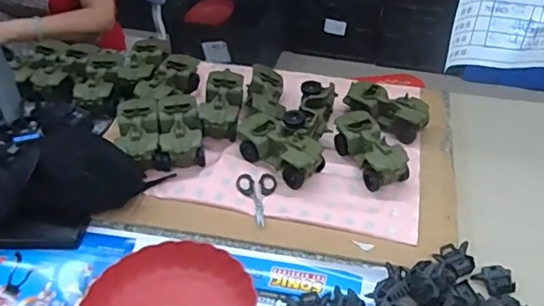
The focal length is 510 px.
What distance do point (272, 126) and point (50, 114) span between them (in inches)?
17.99

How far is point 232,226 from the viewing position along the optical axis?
0.895m

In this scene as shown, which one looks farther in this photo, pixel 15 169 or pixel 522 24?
pixel 15 169

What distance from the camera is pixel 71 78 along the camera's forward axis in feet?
3.781

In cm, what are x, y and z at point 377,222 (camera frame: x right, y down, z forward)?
(18.7, 12.3, 90.2)

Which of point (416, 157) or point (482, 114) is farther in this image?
point (482, 114)

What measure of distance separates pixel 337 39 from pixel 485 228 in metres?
1.745

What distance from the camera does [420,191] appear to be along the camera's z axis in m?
0.939

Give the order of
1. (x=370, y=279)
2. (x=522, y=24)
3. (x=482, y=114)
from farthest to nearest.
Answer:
(x=482, y=114) > (x=370, y=279) > (x=522, y=24)

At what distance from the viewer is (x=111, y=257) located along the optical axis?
87.0 cm

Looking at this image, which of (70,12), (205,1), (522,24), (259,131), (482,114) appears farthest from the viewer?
(205,1)

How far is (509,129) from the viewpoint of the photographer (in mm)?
1085

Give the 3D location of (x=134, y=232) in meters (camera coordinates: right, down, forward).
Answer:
(-0.234, 0.135, 0.905)

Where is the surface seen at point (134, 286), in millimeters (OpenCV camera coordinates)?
(-203, 199, 789)

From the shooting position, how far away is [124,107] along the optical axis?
3.388 feet

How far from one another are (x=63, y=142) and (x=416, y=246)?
24.76 inches

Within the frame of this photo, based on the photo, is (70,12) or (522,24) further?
(70,12)

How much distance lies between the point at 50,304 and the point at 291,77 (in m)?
0.682

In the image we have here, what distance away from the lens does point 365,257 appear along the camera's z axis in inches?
33.72

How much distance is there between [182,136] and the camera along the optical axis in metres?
0.980

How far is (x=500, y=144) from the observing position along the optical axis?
1.056 metres

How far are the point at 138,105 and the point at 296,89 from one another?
342 mm

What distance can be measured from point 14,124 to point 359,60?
5.868ft
